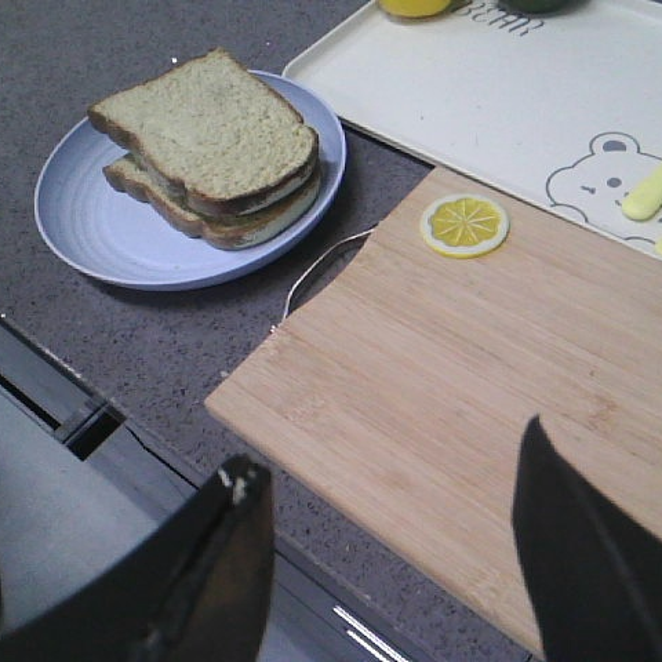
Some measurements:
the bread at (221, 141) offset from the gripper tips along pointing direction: 0.378 m
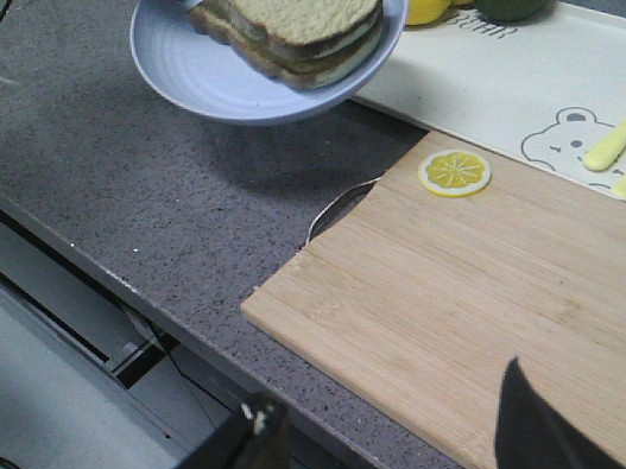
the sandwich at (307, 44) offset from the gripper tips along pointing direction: 0.372 m
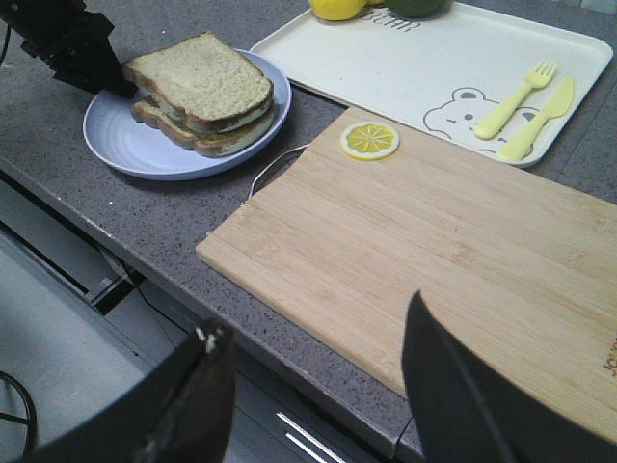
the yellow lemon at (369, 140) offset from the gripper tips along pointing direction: 0.372 m
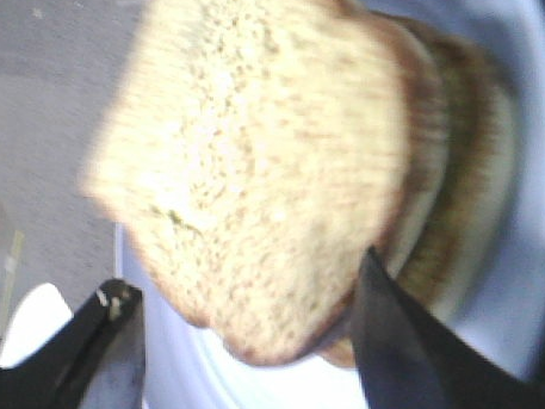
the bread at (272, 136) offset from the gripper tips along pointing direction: 0.052 m
